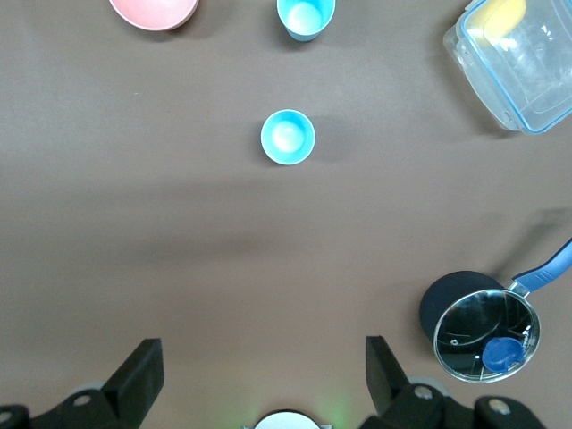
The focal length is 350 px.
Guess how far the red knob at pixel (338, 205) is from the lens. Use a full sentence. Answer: I can't find the red knob in this picture.
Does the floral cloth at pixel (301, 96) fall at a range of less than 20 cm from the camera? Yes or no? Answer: No floral cloth in view, so I can't say.
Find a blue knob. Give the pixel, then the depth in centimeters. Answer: (500, 353), 54.1 cm
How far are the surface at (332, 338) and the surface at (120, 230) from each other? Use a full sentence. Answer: The straight-line distance between the surface at (332, 338) and the surface at (120, 230) is 43.5 cm.
